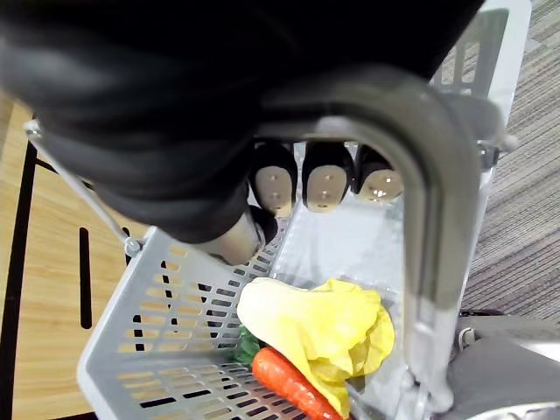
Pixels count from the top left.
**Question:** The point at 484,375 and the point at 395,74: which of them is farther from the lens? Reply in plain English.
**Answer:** My answer is the point at 484,375.

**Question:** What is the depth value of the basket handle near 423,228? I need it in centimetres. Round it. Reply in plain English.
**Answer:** Estimated at 6 cm.

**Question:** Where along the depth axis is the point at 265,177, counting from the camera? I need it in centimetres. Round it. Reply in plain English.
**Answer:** I'd say 9 cm.

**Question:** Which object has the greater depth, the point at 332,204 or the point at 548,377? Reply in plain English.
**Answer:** The farther one is the point at 548,377.

